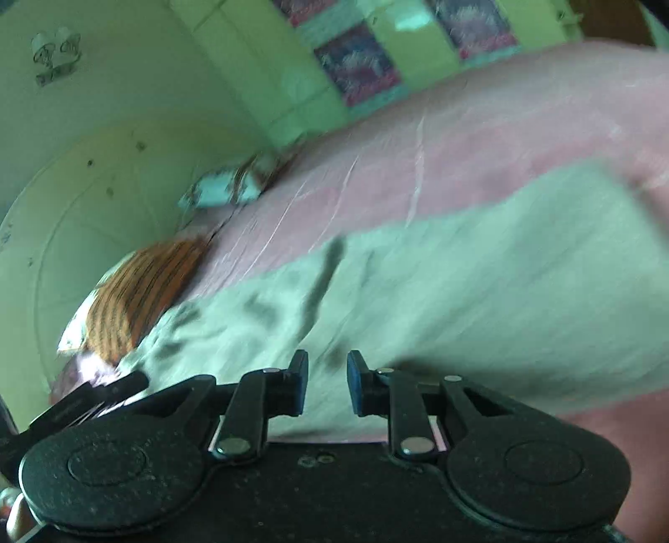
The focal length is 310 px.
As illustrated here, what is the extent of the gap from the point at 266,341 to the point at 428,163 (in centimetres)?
37.4

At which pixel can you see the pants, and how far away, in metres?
[460,284], 0.221 metres

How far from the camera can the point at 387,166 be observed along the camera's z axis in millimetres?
552

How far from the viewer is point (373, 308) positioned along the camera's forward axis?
26.5 centimetres

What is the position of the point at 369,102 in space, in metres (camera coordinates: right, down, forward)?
(0.263, -1.153, 1.651)

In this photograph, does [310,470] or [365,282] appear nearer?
[310,470]

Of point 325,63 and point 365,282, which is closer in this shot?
point 365,282

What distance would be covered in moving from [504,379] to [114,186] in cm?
141.9

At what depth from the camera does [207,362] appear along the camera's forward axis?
13.66 inches

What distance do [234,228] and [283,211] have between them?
26.8 cm

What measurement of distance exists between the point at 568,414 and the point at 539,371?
31mm

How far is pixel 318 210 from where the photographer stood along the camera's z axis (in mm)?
589

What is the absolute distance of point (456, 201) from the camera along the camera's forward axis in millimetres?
335

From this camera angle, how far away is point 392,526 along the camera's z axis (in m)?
0.041

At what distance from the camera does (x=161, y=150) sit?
1.250 metres

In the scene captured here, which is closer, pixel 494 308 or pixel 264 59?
pixel 494 308

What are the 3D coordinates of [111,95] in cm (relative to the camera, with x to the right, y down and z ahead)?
(-106.3, -96.6, 104.6)

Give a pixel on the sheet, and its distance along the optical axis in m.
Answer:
[481,138], 0.420 m

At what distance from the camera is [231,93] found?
172.9 centimetres
